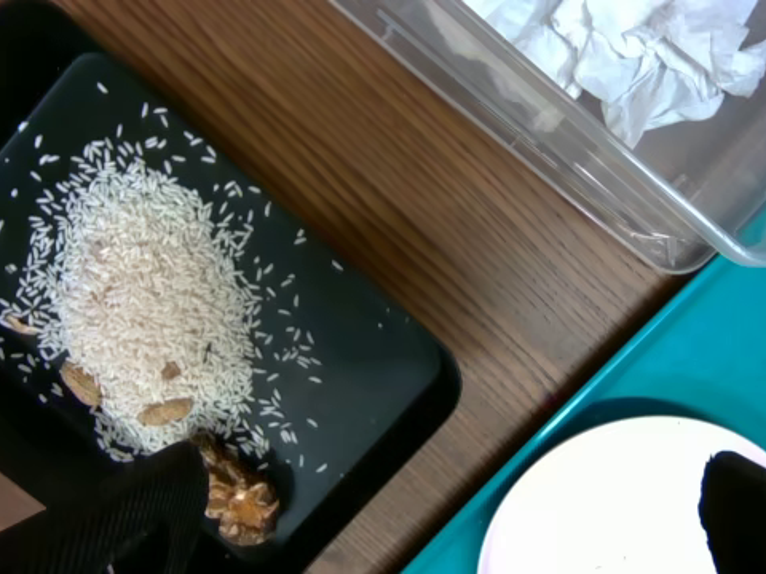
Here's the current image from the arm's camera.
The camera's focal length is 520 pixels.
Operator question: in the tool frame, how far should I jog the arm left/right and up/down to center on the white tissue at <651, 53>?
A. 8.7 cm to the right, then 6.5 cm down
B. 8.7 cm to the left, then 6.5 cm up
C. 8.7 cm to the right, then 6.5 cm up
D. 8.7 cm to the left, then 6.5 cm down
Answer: C
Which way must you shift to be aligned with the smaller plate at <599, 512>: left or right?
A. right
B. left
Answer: A
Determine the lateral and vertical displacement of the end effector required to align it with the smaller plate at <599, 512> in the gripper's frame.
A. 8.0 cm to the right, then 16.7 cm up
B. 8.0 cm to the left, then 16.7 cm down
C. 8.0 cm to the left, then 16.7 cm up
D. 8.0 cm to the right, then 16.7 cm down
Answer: D
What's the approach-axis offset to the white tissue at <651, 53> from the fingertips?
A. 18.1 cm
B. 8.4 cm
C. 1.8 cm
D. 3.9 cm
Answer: A
